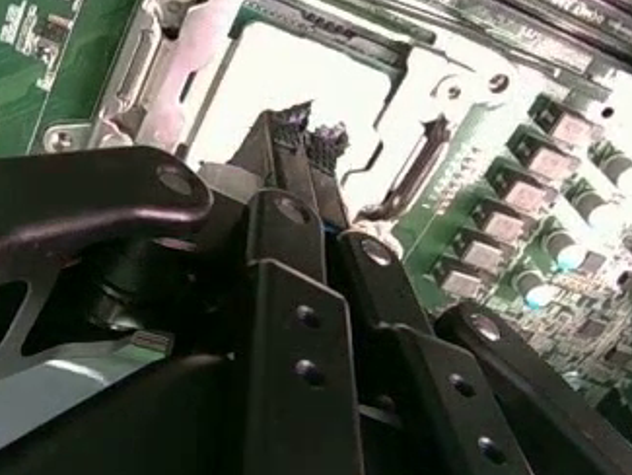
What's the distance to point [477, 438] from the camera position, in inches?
3.5 inches.
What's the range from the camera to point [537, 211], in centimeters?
22.1 centimeters.
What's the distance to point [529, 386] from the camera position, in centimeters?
11.3 centimeters.
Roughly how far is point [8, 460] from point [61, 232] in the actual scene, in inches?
1.3 inches.
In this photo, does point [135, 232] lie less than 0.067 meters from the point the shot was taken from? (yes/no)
No.
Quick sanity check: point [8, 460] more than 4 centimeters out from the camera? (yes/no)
Yes.
